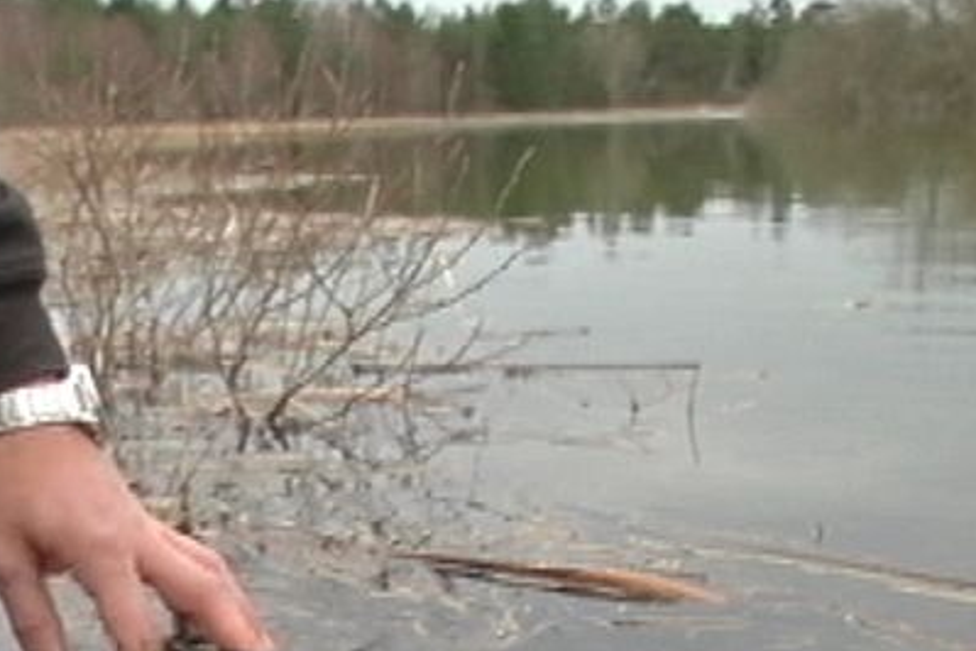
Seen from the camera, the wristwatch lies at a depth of 1.21 metres.
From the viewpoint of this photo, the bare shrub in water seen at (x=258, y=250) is 2.66 metres away.
